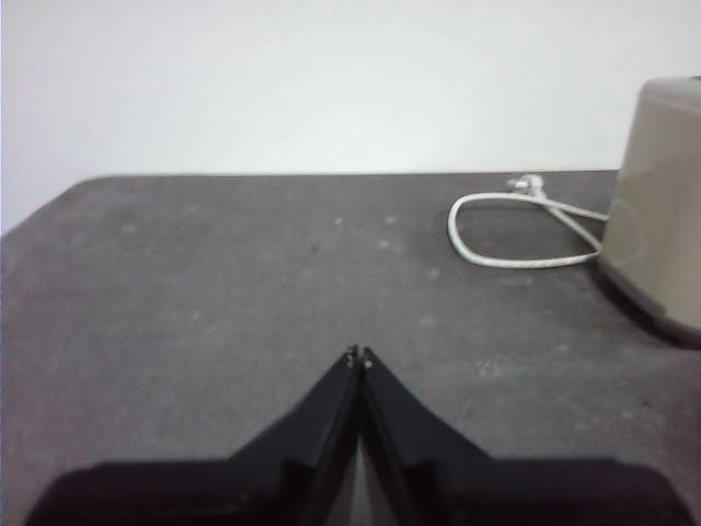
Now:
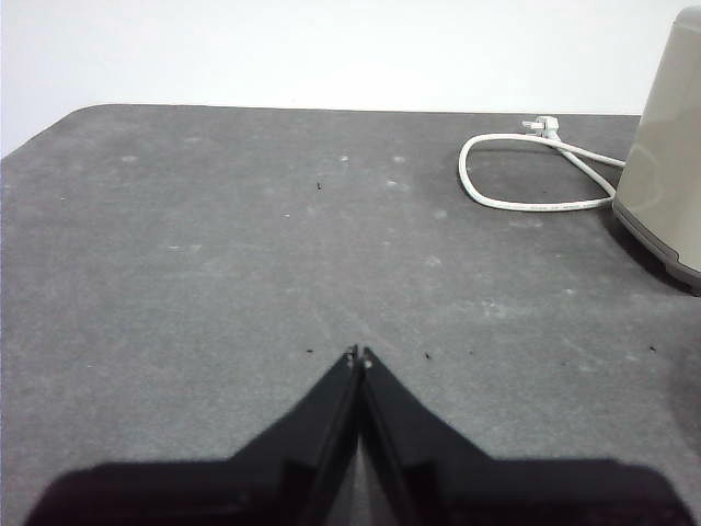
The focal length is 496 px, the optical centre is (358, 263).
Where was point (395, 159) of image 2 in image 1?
[388, 220]
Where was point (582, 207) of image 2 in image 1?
[569, 263]
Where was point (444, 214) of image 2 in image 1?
[436, 273]
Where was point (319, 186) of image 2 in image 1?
[314, 250]
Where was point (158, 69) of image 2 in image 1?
[159, 142]
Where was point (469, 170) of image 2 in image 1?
[459, 229]
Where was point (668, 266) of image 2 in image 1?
[656, 321]
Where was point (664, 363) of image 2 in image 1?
[658, 418]
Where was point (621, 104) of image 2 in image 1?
[602, 161]
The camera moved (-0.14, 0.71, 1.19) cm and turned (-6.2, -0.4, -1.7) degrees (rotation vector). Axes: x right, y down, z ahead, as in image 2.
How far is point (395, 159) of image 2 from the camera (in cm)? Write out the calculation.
In image 1: (388, 220)
Lens distortion: small
Without the rotation = (388, 220) rotated by (6.2, 0.4, 1.7) degrees = (394, 166)
Shift in y = 166 − 159 = 7 px, too small to triangulate
Depth by eye ≈ 58.5 cm
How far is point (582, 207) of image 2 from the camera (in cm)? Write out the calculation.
In image 1: (569, 263)
Lens distortion: small
Without the rotation = (569, 263) rotated by (6.2, 0.4, 1.7) degrees = (575, 215)
Shift in y = 215 − 207 = 8 px, too small to triangulate
Depth by eye ≈ 48.4 cm
